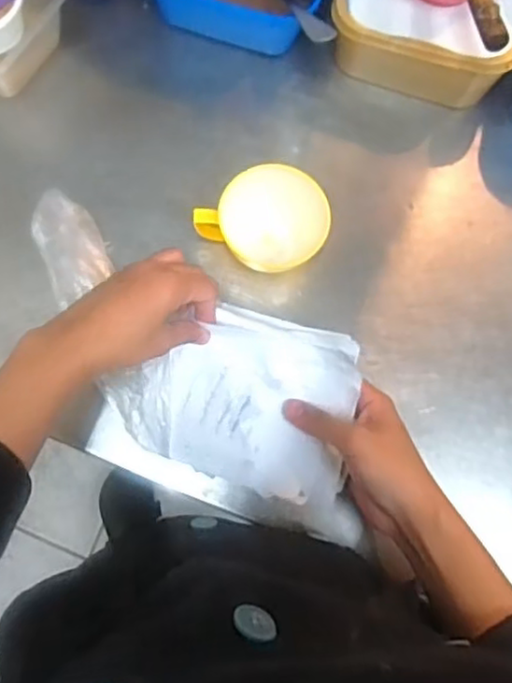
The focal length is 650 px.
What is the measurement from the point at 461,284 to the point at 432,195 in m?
0.08

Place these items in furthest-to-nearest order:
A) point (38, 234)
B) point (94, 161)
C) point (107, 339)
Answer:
point (94, 161) > point (38, 234) > point (107, 339)

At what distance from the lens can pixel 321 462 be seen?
49.1 centimetres

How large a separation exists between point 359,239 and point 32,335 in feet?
0.98

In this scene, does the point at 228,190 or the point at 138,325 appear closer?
the point at 138,325

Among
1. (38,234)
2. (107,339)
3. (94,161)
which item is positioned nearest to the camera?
(107,339)

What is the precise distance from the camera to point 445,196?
0.58m

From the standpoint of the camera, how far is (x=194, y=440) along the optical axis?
0.50 meters

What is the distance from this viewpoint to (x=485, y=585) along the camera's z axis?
431 millimetres

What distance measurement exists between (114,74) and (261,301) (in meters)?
0.26

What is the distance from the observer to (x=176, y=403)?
499mm

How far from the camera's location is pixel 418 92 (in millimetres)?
607

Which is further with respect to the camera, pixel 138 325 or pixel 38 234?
pixel 38 234

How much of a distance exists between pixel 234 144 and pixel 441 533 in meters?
0.35

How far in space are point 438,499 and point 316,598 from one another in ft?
0.47

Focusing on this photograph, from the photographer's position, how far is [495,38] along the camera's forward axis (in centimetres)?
45.2

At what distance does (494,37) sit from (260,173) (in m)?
0.19

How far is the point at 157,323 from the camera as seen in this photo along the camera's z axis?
0.43 meters

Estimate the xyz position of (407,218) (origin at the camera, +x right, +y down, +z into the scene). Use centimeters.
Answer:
(13.2, -11.0, 57.8)

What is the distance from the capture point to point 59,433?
52.3cm

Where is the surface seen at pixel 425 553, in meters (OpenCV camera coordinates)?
(0.105, 0.132, 0.441)

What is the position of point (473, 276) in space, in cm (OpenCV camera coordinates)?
(18.2, -5.7, 56.7)
